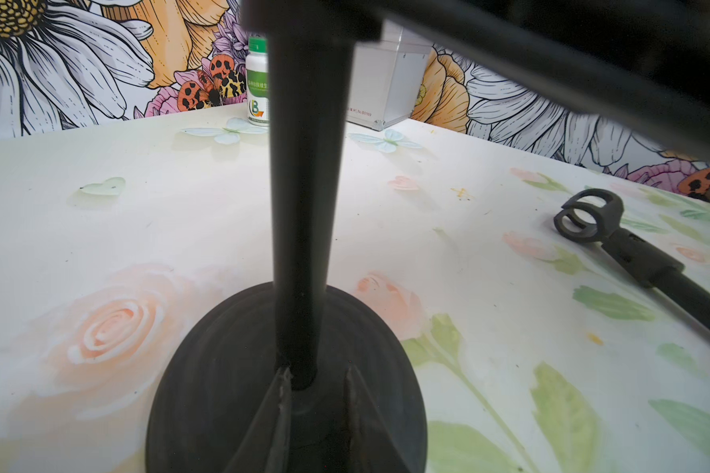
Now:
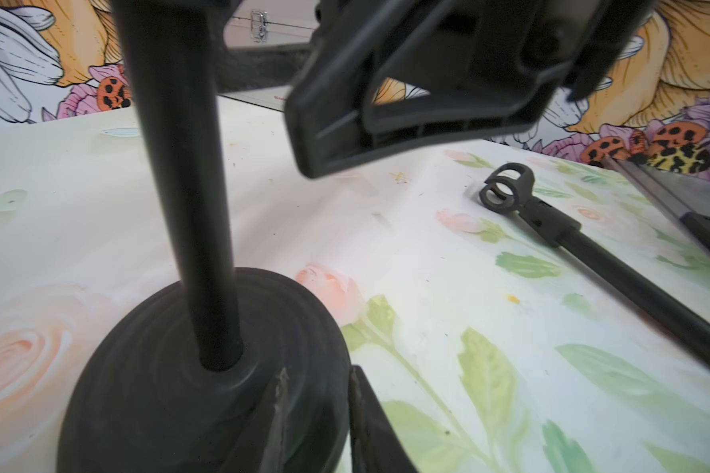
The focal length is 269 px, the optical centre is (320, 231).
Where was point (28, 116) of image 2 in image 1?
[123, 113]
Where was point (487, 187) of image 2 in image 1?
[562, 212]
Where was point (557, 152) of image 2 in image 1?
[647, 179]
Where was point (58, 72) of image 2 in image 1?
[150, 76]
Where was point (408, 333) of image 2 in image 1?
[474, 357]
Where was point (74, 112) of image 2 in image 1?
[158, 111]
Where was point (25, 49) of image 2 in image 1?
[127, 56]
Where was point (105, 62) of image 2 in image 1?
[187, 68]
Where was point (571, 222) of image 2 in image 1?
[671, 261]
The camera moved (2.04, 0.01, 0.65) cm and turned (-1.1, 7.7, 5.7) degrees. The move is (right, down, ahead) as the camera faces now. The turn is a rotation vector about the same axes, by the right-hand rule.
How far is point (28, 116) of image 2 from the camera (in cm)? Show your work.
In image 1: (123, 113)
Lens distortion: small, but non-square pixels can throw off triangulation
Depth ≈ 35.9 cm
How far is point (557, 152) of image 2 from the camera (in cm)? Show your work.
In image 1: (647, 179)
Lens distortion: small
Without the rotation = (647, 179) rotated by (1.1, -7.7, -5.7) degrees = (565, 154)
Disparity in x = 565 - 557 = 8 px, too small to triangulate
Depth ≈ 49.7 cm
